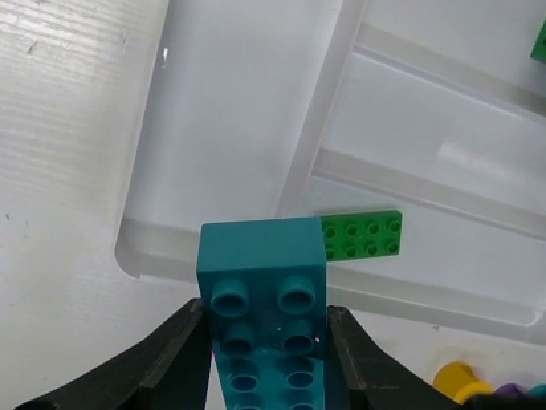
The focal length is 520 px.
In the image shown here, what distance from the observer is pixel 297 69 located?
0.34 m

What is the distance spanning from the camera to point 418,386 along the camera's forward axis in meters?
0.08

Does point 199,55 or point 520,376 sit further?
point 520,376

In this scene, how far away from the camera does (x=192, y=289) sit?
1.182 ft

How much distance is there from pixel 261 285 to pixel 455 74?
0.931 ft

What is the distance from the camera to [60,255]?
1.090 ft

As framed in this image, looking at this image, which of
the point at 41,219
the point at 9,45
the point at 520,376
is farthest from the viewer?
the point at 520,376

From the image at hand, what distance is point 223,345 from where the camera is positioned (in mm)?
136

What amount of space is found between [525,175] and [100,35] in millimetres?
312

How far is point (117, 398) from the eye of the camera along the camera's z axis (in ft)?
0.25

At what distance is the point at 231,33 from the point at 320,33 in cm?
5.5

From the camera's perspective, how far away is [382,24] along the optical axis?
338 mm

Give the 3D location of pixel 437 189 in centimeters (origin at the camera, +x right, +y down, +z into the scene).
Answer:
(12.0, -1.1, 38.0)

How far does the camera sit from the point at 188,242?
1.143 feet

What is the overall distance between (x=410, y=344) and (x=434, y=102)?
0.19m

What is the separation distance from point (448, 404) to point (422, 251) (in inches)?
12.98

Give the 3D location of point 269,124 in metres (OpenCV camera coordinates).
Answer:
(-0.002, -0.051, 0.340)

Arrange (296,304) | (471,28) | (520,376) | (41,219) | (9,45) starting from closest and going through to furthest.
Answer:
(296,304), (9,45), (41,219), (471,28), (520,376)

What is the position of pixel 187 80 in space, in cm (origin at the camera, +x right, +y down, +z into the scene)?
(-5.1, -7.4, 32.1)

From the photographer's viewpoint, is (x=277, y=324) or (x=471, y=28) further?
(x=471, y=28)

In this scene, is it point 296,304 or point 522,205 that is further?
point 522,205

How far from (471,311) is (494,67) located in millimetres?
191

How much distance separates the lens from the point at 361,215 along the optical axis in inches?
14.32
